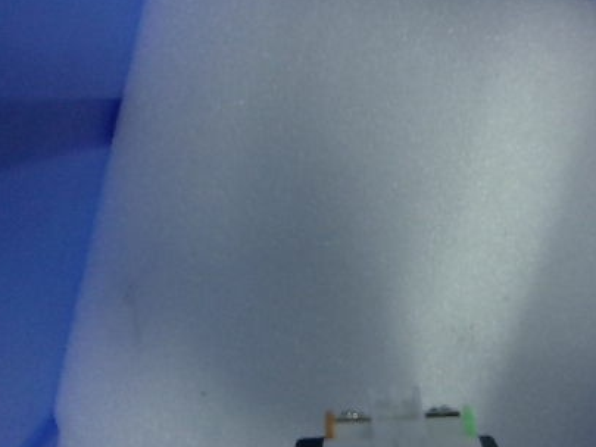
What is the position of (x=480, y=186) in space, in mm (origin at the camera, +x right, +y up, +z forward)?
(57, 12, 208)

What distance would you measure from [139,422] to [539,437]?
5.21 inches

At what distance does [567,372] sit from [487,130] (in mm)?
85

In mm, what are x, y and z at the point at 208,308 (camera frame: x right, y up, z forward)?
(-28, -27, 216)

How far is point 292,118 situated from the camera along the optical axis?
0.200 m

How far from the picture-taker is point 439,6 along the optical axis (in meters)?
0.196

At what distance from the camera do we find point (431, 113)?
0.669ft

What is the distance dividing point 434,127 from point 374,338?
0.230ft

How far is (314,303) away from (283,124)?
0.058 m

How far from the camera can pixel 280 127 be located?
0.201 metres

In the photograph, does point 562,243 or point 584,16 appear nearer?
point 584,16

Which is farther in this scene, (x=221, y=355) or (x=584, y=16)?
(x=221, y=355)

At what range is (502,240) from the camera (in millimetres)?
211

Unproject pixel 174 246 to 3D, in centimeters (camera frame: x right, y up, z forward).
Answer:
(-3.7, -0.7, 21.0)

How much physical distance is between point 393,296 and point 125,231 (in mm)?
85

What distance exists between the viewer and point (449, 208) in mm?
210

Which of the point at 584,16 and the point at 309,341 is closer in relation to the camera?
the point at 584,16

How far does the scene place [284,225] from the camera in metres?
0.211

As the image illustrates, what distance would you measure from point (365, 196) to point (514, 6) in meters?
0.070

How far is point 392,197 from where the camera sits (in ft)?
0.688

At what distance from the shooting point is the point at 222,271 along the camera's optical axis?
21.3 cm
